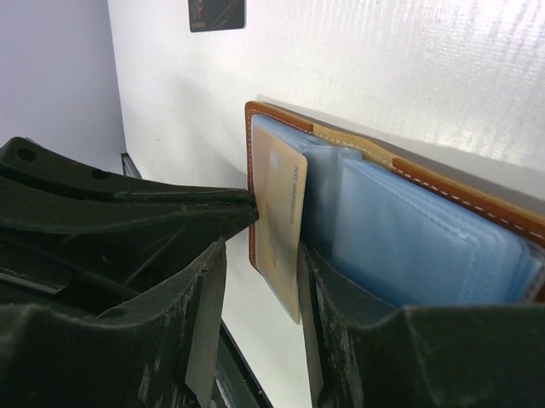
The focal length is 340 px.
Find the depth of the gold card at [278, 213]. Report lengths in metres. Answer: 0.150 metres.
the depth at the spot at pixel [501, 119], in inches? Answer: 3.1 inches.
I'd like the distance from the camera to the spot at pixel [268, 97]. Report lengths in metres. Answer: 0.168 metres.
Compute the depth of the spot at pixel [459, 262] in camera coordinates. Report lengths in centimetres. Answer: 7.9 centimetres.
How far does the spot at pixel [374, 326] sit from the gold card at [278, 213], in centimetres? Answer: 10.9 centimetres.
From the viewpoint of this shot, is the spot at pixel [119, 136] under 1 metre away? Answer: Yes.
